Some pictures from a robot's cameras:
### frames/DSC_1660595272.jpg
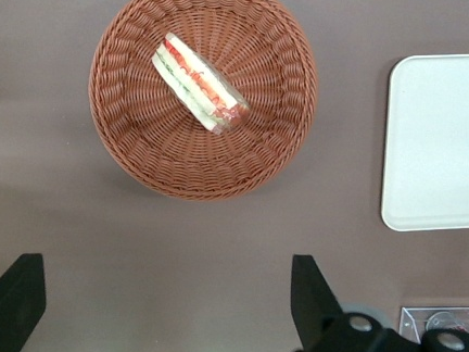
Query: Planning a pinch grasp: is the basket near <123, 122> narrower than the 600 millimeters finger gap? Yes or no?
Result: Yes
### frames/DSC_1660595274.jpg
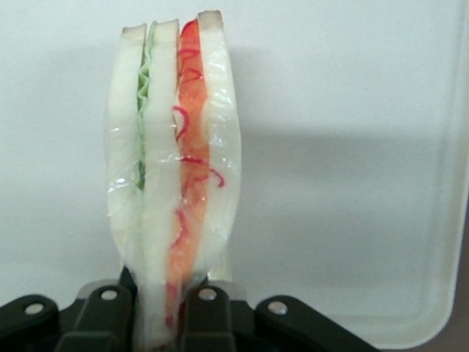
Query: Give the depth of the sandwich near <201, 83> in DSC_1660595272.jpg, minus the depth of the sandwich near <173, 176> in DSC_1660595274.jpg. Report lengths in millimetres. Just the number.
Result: 358
